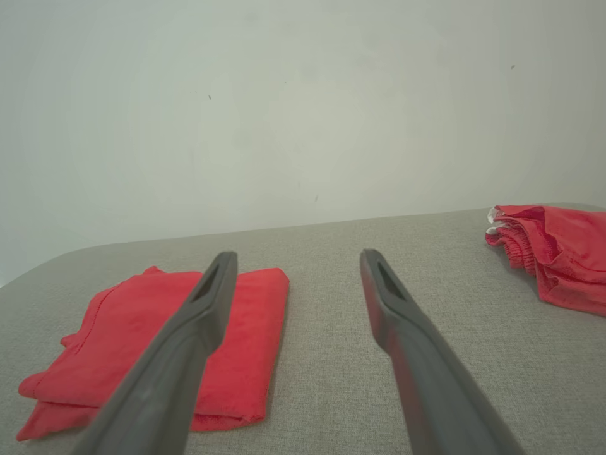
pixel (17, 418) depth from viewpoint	0.26 meters
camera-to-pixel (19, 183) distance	0.85 meters
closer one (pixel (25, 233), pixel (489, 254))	pixel (489, 254)
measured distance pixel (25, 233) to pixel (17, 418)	0.88 meters
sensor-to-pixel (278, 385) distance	0.23 meters
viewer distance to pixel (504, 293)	0.28 meters
